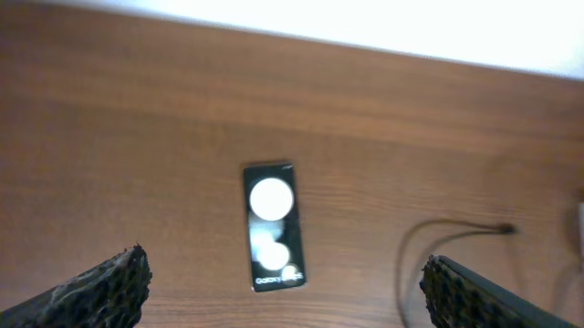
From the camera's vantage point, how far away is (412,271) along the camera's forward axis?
40.5cm

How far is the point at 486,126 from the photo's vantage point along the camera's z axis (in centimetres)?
45.0

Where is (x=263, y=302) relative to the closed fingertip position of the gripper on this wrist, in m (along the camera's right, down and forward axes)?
(-0.037, 0.144, 0.284)

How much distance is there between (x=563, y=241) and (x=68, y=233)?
686 mm

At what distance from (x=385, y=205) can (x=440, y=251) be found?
3.95 inches

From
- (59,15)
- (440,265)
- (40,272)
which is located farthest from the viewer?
(59,15)

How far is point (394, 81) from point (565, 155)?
0.962 ft

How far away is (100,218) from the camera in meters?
0.375

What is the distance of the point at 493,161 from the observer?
17.42 inches

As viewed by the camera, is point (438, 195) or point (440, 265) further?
point (438, 195)

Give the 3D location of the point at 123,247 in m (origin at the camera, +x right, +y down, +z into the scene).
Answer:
(-0.214, 0.105, 0.372)

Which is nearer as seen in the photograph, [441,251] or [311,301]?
[311,301]

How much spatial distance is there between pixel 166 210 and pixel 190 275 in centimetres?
8.9

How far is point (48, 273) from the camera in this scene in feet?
1.178

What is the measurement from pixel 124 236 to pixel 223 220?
12.5 centimetres

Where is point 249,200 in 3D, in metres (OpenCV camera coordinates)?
(-0.058, 0.048, 0.395)

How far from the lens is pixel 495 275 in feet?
1.365

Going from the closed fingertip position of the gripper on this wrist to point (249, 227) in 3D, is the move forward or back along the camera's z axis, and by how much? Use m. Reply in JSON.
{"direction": "forward", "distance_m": 0.296}

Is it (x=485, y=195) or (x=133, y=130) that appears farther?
(x=485, y=195)

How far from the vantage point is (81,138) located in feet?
1.272

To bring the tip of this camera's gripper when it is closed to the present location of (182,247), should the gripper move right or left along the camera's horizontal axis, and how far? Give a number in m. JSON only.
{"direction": "left", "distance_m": 0.141}

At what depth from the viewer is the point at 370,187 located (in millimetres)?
417

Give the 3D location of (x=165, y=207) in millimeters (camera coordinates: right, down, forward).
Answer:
(-166, 56, 385)

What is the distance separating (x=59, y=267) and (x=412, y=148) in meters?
0.492

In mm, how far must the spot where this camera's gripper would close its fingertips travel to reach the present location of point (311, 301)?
326

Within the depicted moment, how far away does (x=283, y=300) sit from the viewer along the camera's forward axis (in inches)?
15.05

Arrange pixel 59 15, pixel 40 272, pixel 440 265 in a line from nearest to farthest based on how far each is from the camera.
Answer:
1. pixel 440 265
2. pixel 40 272
3. pixel 59 15
